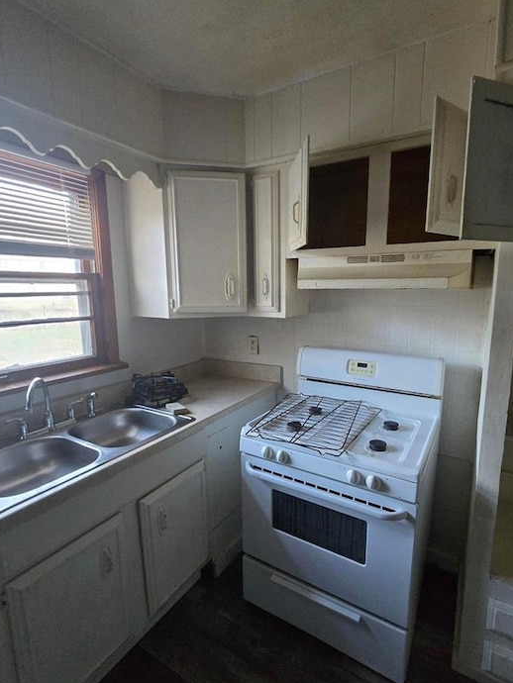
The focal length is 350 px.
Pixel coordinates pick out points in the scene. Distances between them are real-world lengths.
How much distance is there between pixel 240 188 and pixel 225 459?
1.44 metres

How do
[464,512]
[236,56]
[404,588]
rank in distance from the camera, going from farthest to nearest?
[464,512] → [236,56] → [404,588]

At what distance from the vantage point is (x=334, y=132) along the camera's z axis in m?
1.57

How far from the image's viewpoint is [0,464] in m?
1.39

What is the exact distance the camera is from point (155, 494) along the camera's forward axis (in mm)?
1447

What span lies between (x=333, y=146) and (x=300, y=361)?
1.12 meters

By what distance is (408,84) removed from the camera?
4.55 ft

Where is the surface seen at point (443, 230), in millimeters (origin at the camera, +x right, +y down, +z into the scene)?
(639, -380, 1158)

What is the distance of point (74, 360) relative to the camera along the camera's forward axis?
179cm

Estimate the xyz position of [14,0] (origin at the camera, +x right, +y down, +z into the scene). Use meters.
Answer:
(-0.79, -1.12, 1.17)

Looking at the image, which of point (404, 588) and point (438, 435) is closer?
point (404, 588)

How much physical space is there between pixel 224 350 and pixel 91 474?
1.36 m

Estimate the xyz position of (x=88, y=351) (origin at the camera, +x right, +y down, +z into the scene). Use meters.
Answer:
(-0.89, 0.06, 1.88)

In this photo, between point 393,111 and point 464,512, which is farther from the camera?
point 464,512

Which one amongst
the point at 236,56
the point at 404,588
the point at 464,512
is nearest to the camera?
the point at 404,588

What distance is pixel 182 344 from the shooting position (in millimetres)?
2365

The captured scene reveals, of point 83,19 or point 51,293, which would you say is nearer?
point 83,19

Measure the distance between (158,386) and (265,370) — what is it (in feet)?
2.32

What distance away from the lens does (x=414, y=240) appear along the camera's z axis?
4.70ft

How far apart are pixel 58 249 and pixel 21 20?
82 centimetres

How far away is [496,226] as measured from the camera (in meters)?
0.97

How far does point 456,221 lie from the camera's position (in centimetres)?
119

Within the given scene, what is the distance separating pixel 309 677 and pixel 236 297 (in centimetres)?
170
